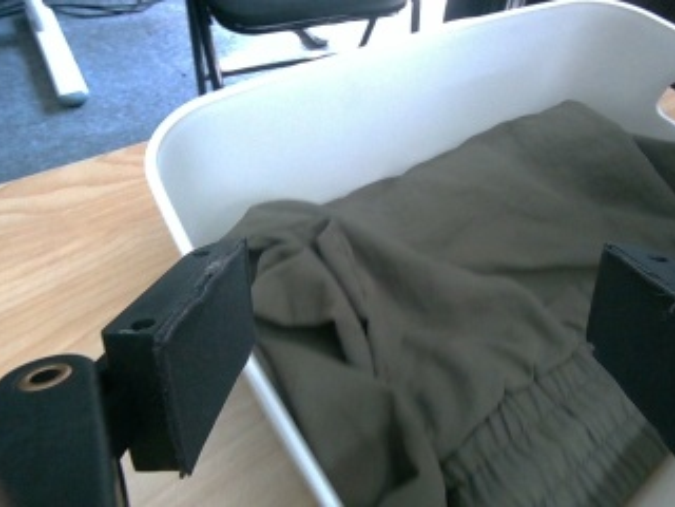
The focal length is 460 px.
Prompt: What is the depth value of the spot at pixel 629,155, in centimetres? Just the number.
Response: 24

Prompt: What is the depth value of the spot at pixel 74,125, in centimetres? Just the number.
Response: 121

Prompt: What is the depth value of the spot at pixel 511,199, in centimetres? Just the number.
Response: 25

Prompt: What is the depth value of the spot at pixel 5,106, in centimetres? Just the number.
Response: 125

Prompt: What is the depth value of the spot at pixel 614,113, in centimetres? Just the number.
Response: 27

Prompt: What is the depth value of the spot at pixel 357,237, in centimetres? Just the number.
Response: 20

